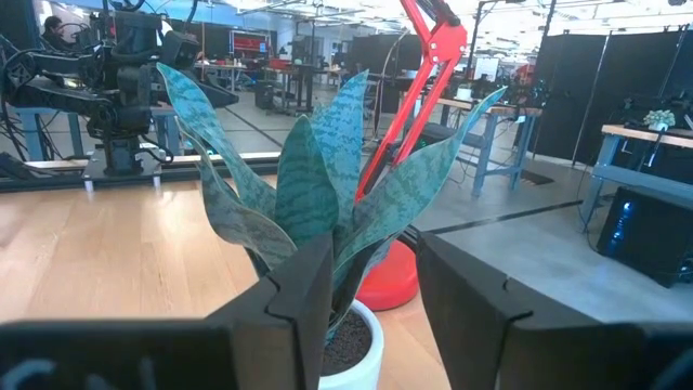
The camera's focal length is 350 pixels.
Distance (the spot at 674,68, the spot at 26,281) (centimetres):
517.1
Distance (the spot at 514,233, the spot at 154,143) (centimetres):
263.8
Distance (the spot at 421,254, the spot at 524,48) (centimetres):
495.8
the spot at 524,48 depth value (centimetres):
419.5
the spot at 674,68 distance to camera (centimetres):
362.7
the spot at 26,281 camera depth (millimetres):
366
